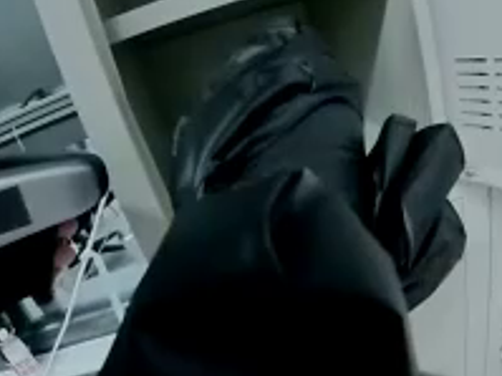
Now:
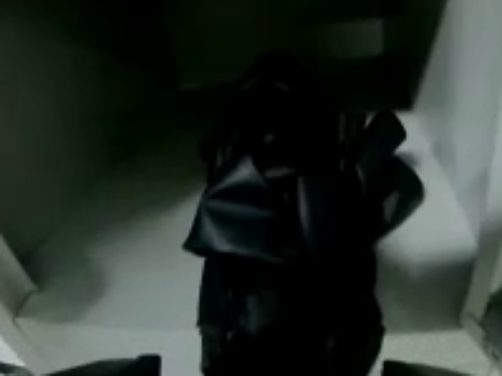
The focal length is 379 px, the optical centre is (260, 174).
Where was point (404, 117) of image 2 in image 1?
[361, 121]
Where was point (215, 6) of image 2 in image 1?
[202, 81]
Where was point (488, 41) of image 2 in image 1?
[407, 53]
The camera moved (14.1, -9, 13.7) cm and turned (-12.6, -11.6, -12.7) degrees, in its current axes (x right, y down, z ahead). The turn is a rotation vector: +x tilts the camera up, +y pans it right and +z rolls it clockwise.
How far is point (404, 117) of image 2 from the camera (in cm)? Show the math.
Same point in image 1: (361, 121)
Lens distortion: too large to triangulate
Depth by eye ~ 33.3 cm
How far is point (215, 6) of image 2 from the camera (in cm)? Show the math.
Same point in image 1: (202, 81)
Lens distortion: too large to triangulate
Depth by eye ~ 48.0 cm
